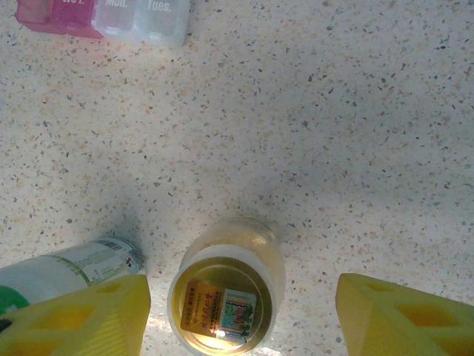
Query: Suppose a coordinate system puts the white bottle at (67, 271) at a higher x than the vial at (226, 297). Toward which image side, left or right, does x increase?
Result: Left
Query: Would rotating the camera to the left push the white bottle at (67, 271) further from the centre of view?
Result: No
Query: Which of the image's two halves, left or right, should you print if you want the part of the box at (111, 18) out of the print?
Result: Right
